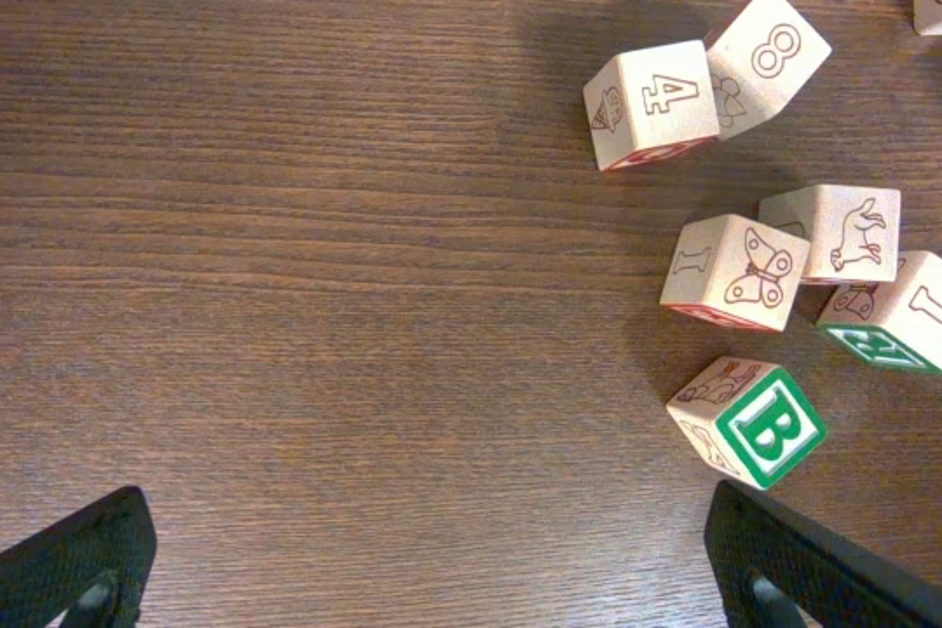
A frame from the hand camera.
Operator: The gripper tips — how far from the green block seen at x=771, y=428 (cm)? Format: JSON
Robot: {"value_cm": 13.7}
Operator: Do I correct left or right to get aligned with the pale block seen at x=904, y=323? Format: JSON
Robot: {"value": "right"}
Operator: In the wrist-mounted camera's frame, is an up or a down shift needed to point at the beige block seen at x=768, y=51? Format: JSON
Robot: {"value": "up"}
Operator: Do we move right or left to line up with the beige block seen at x=768, y=51? Format: JSON
Robot: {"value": "right"}
